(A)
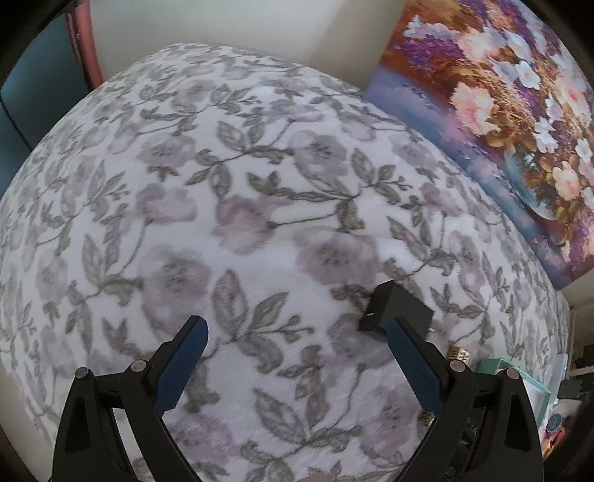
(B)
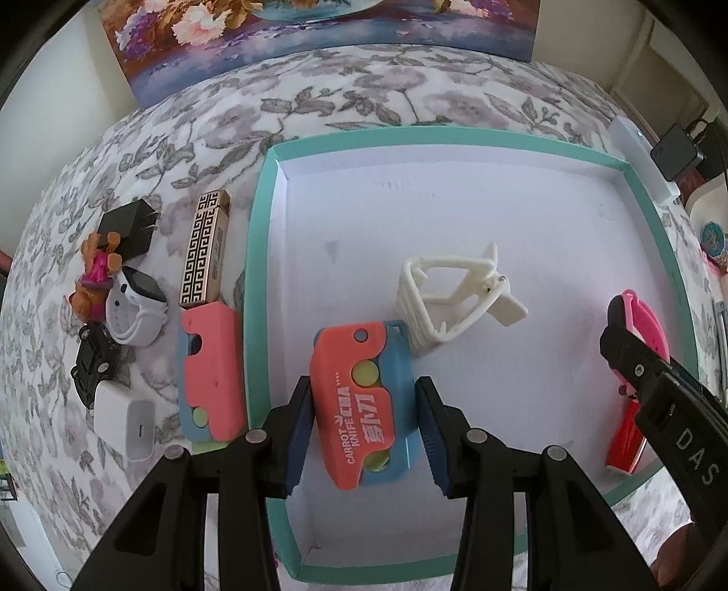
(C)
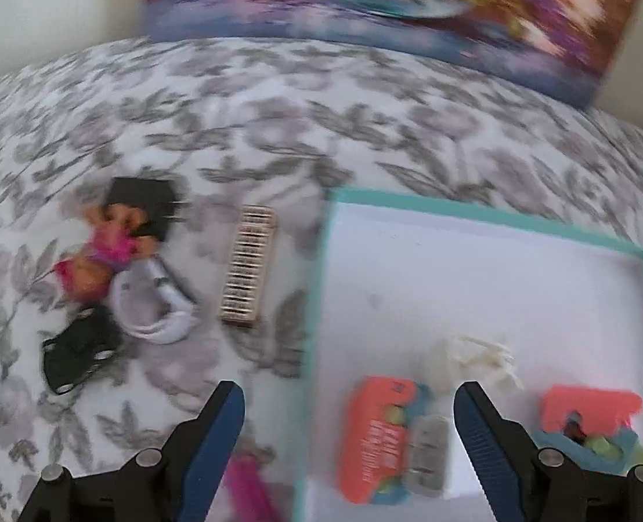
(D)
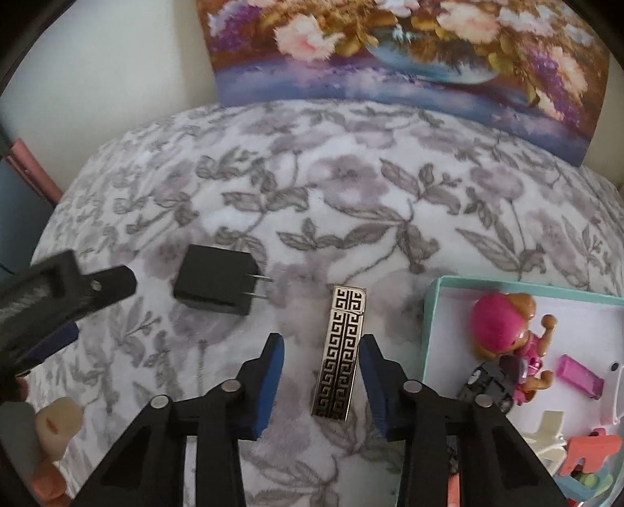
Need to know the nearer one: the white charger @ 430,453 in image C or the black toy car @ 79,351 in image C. Looks like the white charger.
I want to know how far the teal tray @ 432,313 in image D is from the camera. It's about 11.3 centimeters away.
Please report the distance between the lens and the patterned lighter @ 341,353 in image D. Depth: 12.8 centimeters.
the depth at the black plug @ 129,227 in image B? It's about 14.4 centimeters away.
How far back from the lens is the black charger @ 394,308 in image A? 15.0 centimeters.
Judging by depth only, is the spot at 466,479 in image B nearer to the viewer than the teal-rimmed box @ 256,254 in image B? Yes.
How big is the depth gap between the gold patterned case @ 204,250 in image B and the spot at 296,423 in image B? About 5.8 centimeters.
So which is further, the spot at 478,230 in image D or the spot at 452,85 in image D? The spot at 452,85 in image D.
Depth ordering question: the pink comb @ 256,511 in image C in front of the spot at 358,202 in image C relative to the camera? Yes.
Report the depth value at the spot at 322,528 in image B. Maybe 11.3 centimeters.
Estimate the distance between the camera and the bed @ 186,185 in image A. Its depth is about 18.8 centimeters.
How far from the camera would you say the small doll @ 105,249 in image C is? It's roughly 18.6 centimeters from the lens.
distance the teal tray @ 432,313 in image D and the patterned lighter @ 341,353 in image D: I'd say 5.5 centimeters.
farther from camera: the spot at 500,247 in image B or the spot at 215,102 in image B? The farther one is the spot at 215,102 in image B.
